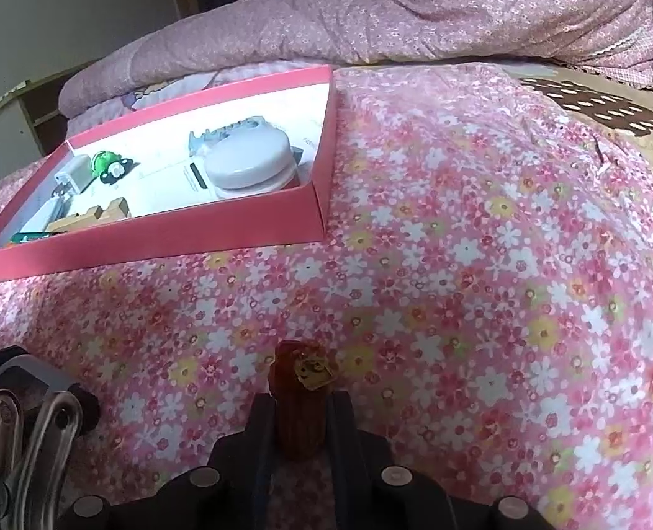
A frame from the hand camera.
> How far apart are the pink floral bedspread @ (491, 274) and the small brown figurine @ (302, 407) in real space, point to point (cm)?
9.0 cm
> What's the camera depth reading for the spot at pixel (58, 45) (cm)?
155.1 cm
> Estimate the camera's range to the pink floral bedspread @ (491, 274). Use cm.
14.4 cm
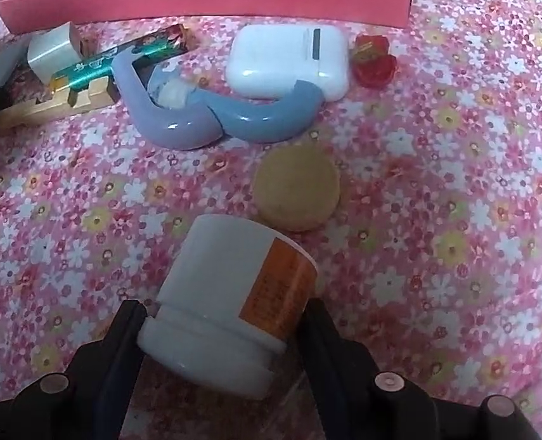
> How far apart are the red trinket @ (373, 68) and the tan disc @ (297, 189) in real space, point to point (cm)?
7.1 cm
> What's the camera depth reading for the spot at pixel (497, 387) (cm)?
10.6 cm
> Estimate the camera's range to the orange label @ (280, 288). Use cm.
9.9 cm
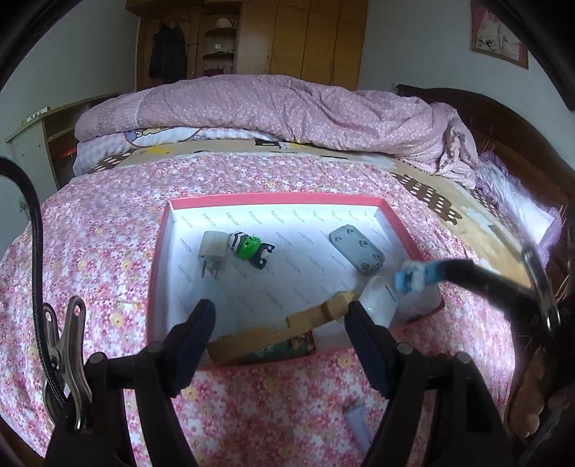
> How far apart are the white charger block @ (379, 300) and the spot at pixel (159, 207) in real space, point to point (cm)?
30.2 cm
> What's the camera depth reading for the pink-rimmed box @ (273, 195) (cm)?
25.3 cm
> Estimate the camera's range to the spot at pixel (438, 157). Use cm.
68.3 cm
